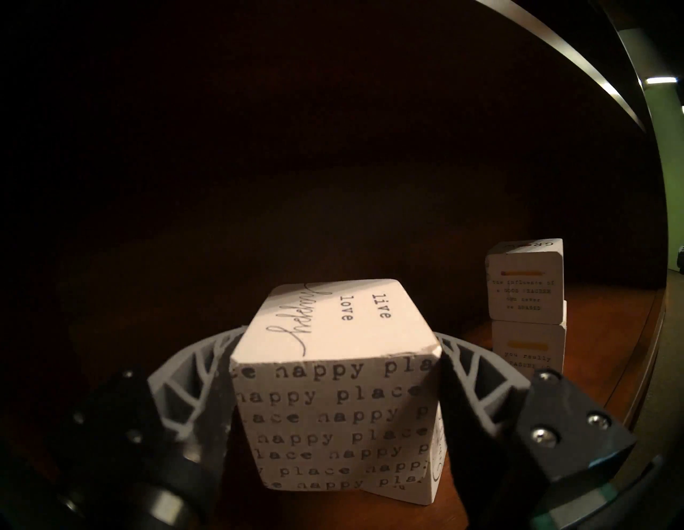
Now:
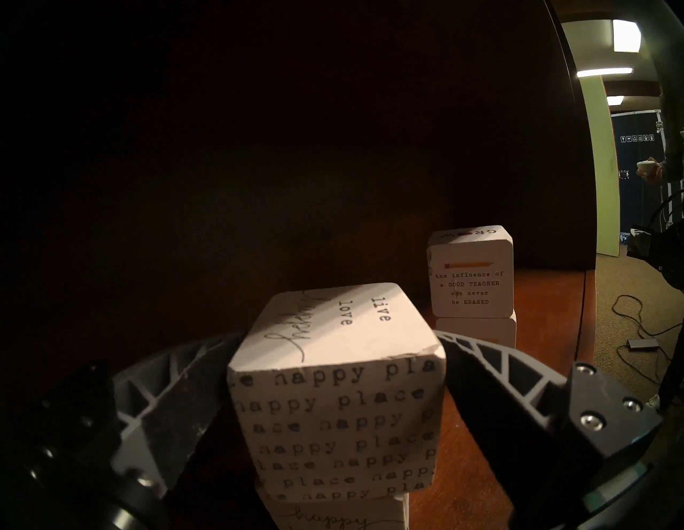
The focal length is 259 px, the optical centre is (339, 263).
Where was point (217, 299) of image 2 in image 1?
hidden
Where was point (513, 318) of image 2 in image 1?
[563, 325]
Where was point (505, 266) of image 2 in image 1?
[555, 276]
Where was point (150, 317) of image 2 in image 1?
[259, 298]
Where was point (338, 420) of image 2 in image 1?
moved
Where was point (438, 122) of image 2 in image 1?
[506, 140]
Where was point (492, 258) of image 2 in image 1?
[544, 268]
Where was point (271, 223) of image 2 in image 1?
[353, 232]
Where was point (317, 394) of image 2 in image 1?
moved
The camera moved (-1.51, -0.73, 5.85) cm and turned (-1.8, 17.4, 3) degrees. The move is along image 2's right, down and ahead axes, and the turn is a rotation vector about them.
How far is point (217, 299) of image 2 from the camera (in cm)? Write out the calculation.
Same point in image 1: hidden, so can't triangulate
Depth ≈ 26.2 cm
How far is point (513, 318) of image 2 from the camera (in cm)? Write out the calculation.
Same point in image 1: (563, 325)
Lens distortion: too large to triangulate
Depth ≈ 22.7 cm
